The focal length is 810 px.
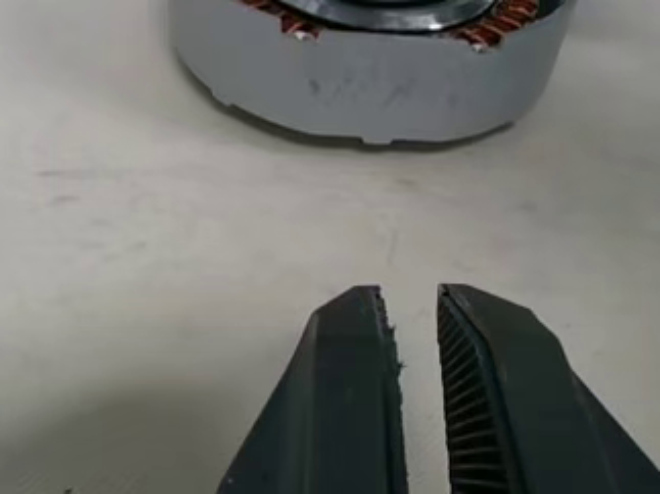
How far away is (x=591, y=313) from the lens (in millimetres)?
144

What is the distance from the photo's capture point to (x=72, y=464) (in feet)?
0.378

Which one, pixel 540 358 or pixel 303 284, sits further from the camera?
pixel 303 284

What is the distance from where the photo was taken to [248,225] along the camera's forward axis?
152 millimetres

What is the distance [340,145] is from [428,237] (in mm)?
31

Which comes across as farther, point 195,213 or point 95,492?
point 195,213

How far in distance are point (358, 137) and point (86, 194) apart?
0.057m

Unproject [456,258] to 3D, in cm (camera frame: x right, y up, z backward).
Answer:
(2.4, -0.2, -15.1)

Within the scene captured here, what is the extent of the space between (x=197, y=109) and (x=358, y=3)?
0.042m

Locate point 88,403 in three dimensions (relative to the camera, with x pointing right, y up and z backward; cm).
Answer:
(-3.6, -2.4, -12.2)

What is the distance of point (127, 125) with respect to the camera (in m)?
0.170

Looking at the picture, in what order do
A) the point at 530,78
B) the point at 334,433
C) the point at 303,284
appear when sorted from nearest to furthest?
the point at 334,433
the point at 303,284
the point at 530,78

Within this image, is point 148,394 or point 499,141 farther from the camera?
point 499,141

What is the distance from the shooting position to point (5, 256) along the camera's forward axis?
0.142 m

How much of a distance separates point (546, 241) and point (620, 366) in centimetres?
3.0

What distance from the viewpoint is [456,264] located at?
5.90 inches

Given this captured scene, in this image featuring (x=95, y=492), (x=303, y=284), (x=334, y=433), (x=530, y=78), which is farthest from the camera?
(x=530, y=78)

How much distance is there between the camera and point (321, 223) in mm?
154

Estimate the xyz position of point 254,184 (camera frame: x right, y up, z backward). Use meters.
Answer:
(-0.015, 0.012, -0.160)

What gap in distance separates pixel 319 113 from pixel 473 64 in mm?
31

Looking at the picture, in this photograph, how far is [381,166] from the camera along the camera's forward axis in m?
0.168

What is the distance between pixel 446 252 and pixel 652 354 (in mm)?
40

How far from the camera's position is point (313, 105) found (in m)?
0.161
